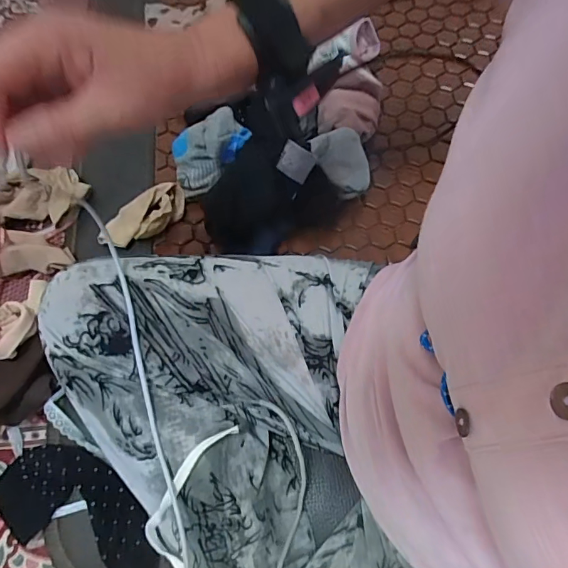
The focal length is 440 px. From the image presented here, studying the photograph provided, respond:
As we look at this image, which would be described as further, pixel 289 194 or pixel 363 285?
pixel 289 194

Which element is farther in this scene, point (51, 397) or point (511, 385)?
point (51, 397)

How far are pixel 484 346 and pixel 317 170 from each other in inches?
15.69

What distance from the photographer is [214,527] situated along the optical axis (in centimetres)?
37.3

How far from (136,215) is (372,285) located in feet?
1.046

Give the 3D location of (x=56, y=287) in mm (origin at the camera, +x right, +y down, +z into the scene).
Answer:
(-198, 4, 392)

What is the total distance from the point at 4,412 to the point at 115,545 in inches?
6.83

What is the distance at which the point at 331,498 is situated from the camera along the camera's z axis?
43.6 cm

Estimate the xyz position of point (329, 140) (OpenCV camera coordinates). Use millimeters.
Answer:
(56, -172, 544)

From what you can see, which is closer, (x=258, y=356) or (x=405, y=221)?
(x=258, y=356)

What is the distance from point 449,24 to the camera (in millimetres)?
684

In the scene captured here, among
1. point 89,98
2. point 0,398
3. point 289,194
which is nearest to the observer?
point 89,98

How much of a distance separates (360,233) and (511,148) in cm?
37.5

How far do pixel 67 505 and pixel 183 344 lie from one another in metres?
0.213

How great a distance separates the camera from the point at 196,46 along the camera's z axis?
29.0 centimetres

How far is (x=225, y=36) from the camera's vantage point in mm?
298

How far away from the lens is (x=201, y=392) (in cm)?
39.1

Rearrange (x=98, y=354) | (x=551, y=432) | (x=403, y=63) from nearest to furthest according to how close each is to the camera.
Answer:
(x=551, y=432) → (x=98, y=354) → (x=403, y=63)

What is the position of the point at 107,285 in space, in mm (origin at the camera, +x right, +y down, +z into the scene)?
(-152, 3, 386)

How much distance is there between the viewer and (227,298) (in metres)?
0.398

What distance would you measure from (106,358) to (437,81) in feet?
1.860

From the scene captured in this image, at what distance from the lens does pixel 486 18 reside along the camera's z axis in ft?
2.215

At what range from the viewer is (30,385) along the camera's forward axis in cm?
45.6
